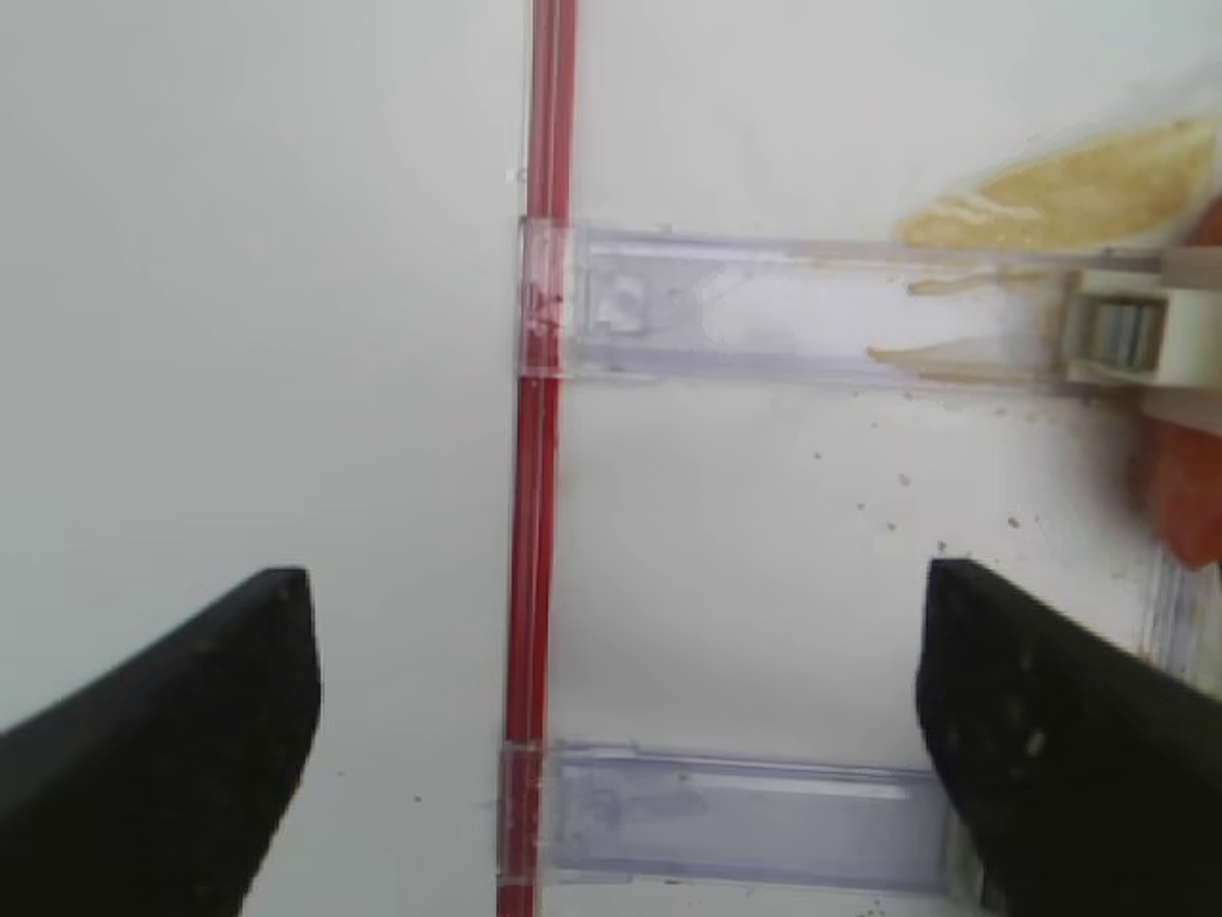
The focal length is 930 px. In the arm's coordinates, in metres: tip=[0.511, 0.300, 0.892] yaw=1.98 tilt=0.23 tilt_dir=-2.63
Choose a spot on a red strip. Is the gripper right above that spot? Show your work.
Red strip: pixel (554, 65)
Where the gripper would land: (625, 455)
Offset right in the image ≈ -0.016 m
Offset up in the image ≈ 0.095 m
Image right, in the arm's axes = (cos(yaw), sin(yaw)) = (cos(1.98), sin(1.98)) = (-0.398, 0.917)
Image up, in the arm's axes = (-sin(yaw), cos(yaw)) = (-0.917, -0.398)
Move = offset right * image right + offset up * image up = -0.016 * (-0.398, 0.917) + 0.095 * (-0.917, -0.398) = (-0.081, -0.052) m
New position = tip + move = (0.511, 0.300) + (-0.081, -0.052) = (0.430, 0.248) m
Length of the move = sqrt((-0.081)^2 + (-0.052)^2) = 0.096 m
Lined up (within 0.02 m)? 0.096 >= 0.02, so no
